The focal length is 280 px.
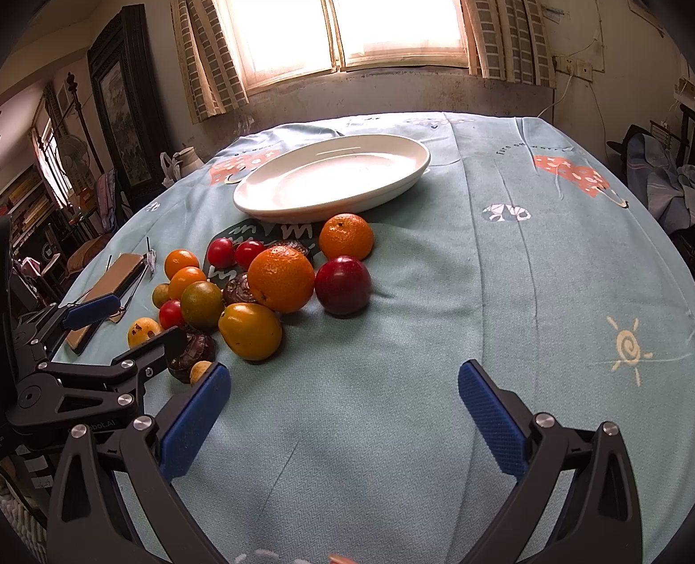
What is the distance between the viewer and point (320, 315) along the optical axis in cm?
19.0

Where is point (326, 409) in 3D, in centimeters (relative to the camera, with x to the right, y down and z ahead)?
(-1.1, 6.9, 13.7)

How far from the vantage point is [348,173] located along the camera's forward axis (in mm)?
351

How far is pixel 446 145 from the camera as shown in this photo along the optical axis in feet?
1.231

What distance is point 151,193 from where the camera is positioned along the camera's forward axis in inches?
53.55

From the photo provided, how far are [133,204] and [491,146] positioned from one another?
210.9 centimetres

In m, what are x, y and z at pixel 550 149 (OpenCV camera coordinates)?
(0.350, -0.229, 0.334)

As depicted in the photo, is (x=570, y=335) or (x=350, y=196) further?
(x=350, y=196)

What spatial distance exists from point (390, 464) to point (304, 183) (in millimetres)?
345

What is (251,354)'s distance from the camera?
0.159 m

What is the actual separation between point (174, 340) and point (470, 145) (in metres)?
0.449

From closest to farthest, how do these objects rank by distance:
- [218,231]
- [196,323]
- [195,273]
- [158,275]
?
[196,323], [195,273], [158,275], [218,231]

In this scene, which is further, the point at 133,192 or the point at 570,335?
the point at 133,192

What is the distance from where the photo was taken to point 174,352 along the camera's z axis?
0.134 m

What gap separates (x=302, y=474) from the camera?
0.362 feet

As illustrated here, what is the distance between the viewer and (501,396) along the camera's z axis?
7.6 centimetres

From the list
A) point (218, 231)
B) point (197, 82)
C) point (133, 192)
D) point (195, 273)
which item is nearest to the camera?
point (195, 273)

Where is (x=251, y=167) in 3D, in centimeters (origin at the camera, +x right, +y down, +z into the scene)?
(-17.5, -21.1, 45.0)

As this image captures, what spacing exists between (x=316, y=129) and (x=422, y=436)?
65.2 cm

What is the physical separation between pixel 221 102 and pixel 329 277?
4.270 ft

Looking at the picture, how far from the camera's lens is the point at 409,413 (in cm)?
12.7

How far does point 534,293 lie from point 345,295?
5.18 inches

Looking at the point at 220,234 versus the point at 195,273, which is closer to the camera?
the point at 195,273
